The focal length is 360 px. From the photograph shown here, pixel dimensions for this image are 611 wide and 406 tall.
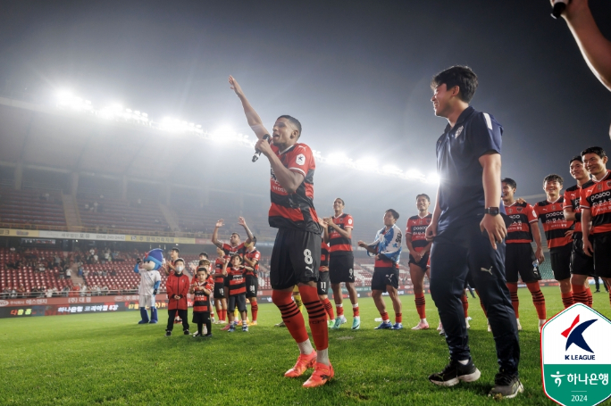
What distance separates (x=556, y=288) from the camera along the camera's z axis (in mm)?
23922

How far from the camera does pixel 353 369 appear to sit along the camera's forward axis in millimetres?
3323

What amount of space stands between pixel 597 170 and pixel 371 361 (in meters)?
3.69

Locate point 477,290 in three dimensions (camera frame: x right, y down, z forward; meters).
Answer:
(1.22, 0.62, 2.54)

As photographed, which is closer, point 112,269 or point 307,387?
point 307,387

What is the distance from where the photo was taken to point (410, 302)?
1922 cm

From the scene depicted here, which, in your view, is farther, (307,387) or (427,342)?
(427,342)

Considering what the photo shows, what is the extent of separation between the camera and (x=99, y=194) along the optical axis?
35.0 metres

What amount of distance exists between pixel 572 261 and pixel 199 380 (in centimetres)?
531

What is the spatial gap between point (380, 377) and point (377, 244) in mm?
4533

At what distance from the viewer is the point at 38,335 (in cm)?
908

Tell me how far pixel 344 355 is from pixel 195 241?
2976 cm

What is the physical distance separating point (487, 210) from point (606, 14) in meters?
16.1

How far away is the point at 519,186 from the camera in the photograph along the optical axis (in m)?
43.9

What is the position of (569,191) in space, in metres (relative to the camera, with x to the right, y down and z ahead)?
(4.14, -0.18, 5.60)

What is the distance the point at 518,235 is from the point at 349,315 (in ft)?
24.0

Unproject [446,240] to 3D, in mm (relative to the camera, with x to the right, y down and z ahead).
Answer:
(1076, 287, 2731)

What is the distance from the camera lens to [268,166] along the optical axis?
3578cm

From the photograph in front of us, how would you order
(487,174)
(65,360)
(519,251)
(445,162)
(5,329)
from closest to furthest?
1. (487,174)
2. (445,162)
3. (65,360)
4. (519,251)
5. (5,329)

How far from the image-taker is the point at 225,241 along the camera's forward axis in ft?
114

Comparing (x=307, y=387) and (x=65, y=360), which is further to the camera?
(x=65, y=360)

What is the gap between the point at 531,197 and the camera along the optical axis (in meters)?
48.3

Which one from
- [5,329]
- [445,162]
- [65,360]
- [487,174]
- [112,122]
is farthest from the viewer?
[112,122]
